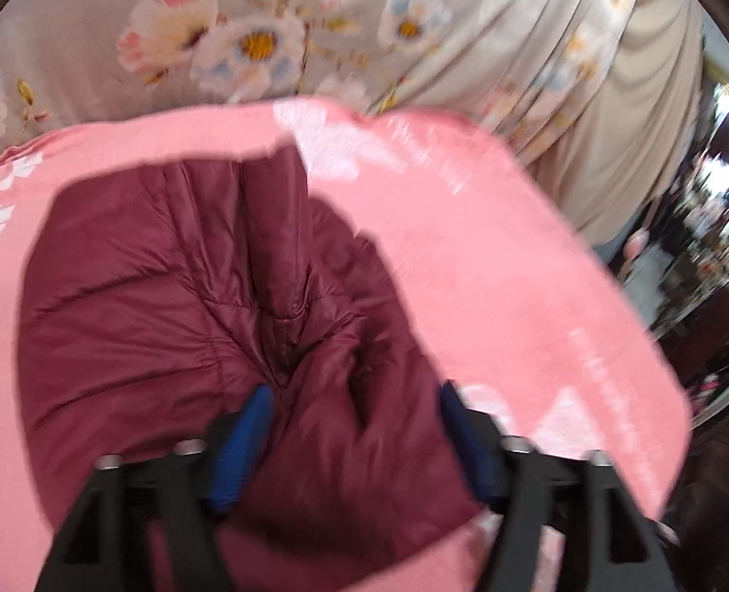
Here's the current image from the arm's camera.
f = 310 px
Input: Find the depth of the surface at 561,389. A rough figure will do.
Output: Approx. 267 millimeters.
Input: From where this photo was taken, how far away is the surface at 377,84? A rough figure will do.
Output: Approx. 547 millimeters.
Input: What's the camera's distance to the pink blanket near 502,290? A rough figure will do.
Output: Approx. 347 millimeters.
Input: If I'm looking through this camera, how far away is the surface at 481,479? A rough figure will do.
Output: Approx. 65 millimeters.
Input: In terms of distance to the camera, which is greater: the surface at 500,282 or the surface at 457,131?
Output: The surface at 457,131.
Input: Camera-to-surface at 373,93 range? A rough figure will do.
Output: Approx. 564 millimeters.
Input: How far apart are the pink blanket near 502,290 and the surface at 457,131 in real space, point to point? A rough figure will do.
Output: Approx. 492 millimeters.
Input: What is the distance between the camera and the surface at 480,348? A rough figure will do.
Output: Approx. 275 millimeters.
